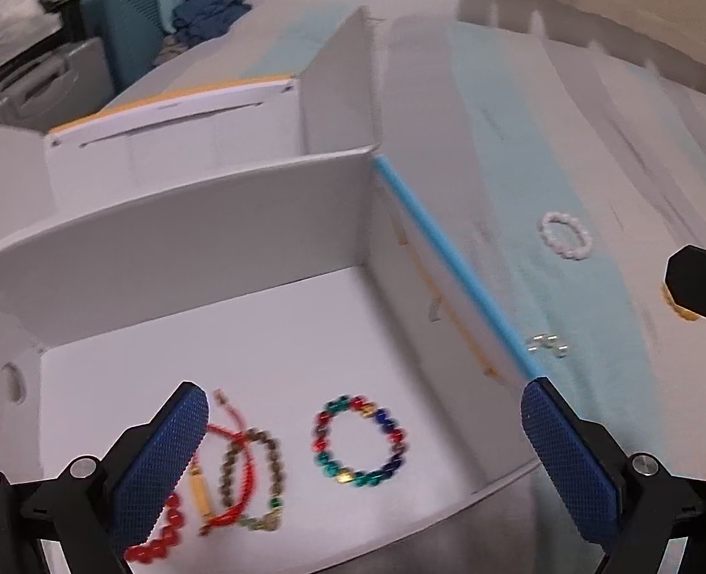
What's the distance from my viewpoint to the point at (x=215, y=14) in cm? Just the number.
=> 88.5
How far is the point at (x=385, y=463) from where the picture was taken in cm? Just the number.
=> 24.6
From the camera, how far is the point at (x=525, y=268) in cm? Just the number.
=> 36.7
